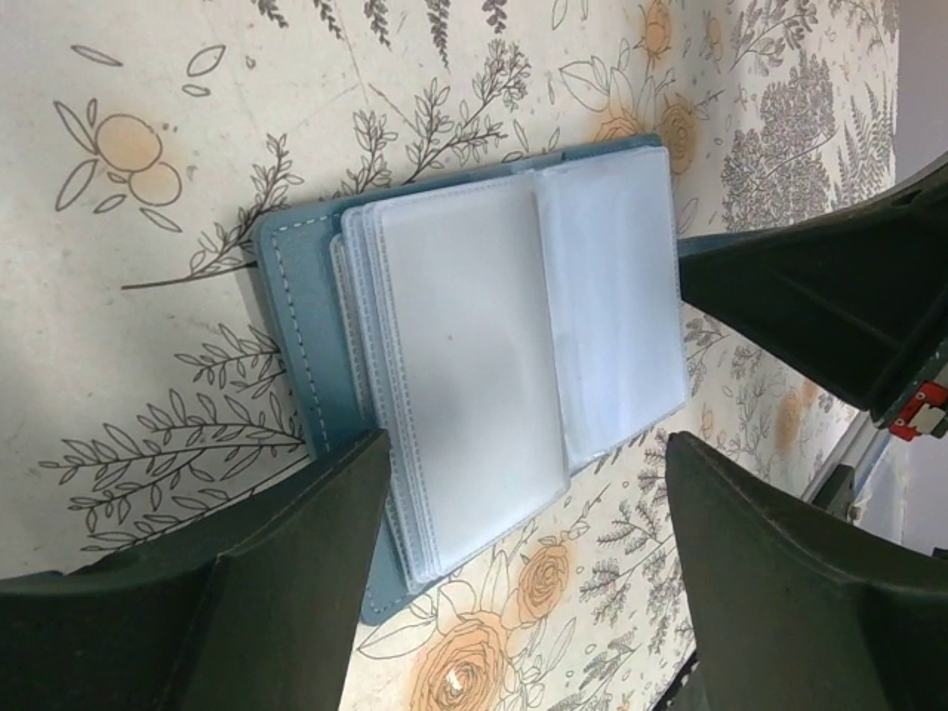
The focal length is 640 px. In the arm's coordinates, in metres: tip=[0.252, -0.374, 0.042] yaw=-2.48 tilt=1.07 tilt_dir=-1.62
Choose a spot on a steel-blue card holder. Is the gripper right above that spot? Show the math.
Steel-blue card holder: pixel (292, 233)
Going straight down, the gripper lands at: (459, 426)
Error right in the picture ≈ -0.041 m
Error up in the picture ≈ 0.047 m
Picture right, in the arm's axes = (cos(yaw), sin(yaw)) = (cos(-2.48), sin(-2.48)) = (-0.789, -0.614)
Picture up, in the arm's axes = (-sin(yaw), cos(yaw)) = (0.614, -0.789)
Move = error right × picture right + error up × picture up = -0.041 × (-0.789, -0.614) + 0.047 × (0.614, -0.789) = (0.061, -0.012) m
New position = tip + move = (0.252, -0.374) + (0.061, -0.012) = (0.313, -0.386) m
Distance to move = √(0.061² + (-0.012)²) = 0.062 m
Lined up (within 0.02 m)? 0.062 ≥ 0.02, so no
